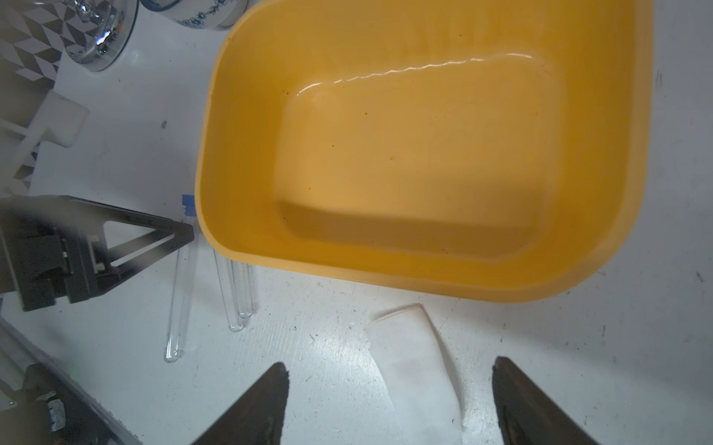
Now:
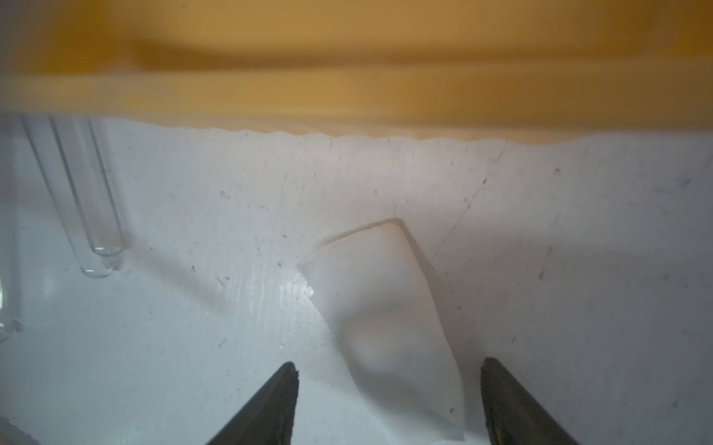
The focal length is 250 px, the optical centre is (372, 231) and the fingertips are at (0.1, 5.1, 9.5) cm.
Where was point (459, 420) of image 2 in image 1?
[458, 426]
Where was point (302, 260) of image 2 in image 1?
[365, 326]
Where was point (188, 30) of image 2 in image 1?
[310, 199]
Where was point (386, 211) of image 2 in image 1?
[414, 299]
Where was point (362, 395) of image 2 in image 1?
[398, 415]
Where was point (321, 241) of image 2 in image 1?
[376, 314]
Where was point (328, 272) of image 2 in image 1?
[381, 333]
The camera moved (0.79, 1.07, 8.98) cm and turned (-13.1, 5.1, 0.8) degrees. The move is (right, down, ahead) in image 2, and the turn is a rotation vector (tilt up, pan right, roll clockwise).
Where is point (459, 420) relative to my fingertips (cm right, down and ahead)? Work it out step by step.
Match in image 1: (458, 426)
Lens distortion: small, but non-square pixels can throw off triangulation
Depth by eye: about 9.8 cm
Right of the camera: about 3.4 cm
Down from the camera: about 7.0 cm
From the fingertips = (right, down, depth) - fingertips = (3.4, 7.0, 9.8) - (0.1, 5.1, 9.5) = (3.3, 1.9, 0.3) cm
Between the fingers? no
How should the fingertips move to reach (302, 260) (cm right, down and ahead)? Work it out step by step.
Match in image 1: (365, 326)
Lens distortion: small
With the camera's turn undone = (365, 326) rotated by (13.1, -5.1, -0.8) degrees = (344, 265)
Disparity in x = 344 - 302 = 42 px
Pixels from centre = 344 - 372 = -28 px
Depth = (focal length * move right - pixels from centre * move ahead) / disparity = (250 * 0.79 - (-28) * 8.98) / 42 = (197.5 - (-251.44)) / 42 = 448.94 / 42 = 10.7 cm
Right of the camera = (x - centre x) * depth / focal length = (302 - 372) * 10.7 / 250 = -3.0 cm
Down from the camera = (y - centre y) * depth / focal length = (260 - 231) * 10.7 / 250 = 1.2 cm
From the fingertips = (right, down, depth) - fingertips = (-3.0, 1.2, 10.7) - (0.1, 5.1, 9.5) = (-3.1, -3.9, 1.2) cm
Between the fingers? no
